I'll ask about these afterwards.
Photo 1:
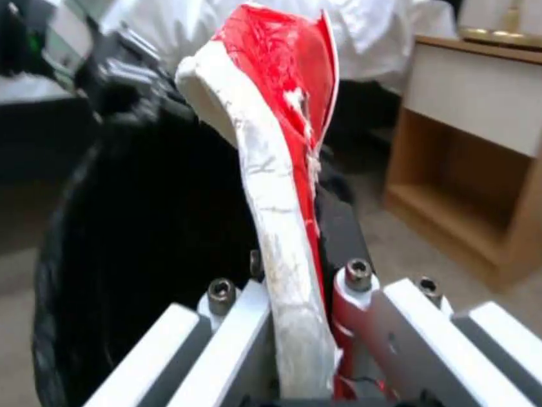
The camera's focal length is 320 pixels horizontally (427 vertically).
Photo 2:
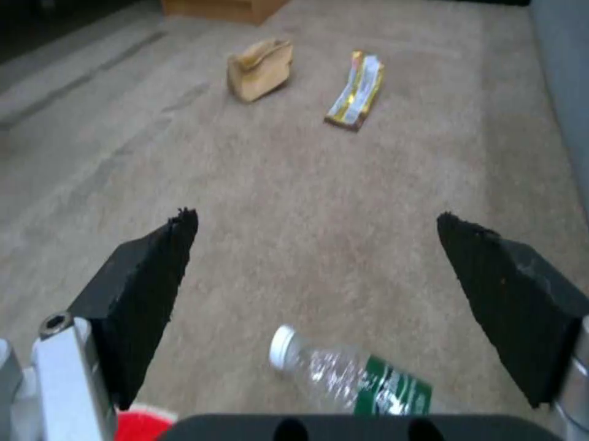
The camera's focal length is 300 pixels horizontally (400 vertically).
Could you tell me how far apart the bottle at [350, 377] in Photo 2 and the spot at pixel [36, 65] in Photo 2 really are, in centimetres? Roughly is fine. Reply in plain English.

Around 111 centimetres.

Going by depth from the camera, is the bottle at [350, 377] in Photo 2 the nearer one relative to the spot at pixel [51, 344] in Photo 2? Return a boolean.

False

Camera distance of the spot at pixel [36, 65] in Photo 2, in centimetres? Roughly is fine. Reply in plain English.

Close to 88 centimetres.

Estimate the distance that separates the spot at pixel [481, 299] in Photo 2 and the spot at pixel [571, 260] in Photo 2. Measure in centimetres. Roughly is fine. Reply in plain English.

Best guess: 41 centimetres.

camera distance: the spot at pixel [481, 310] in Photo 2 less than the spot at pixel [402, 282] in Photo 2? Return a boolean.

True

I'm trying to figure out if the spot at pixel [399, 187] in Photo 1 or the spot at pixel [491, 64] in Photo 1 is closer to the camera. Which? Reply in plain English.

The spot at pixel [491, 64] in Photo 1, by the look of it.

